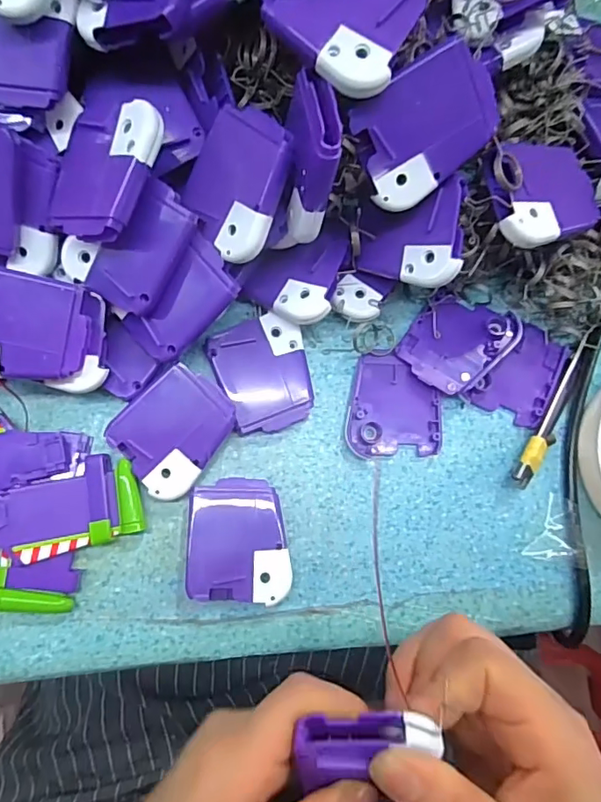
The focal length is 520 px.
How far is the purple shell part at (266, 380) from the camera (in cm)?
28.8
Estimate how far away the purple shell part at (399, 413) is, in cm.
29.4
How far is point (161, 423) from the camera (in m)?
0.265
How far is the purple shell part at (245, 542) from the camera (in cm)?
27.1
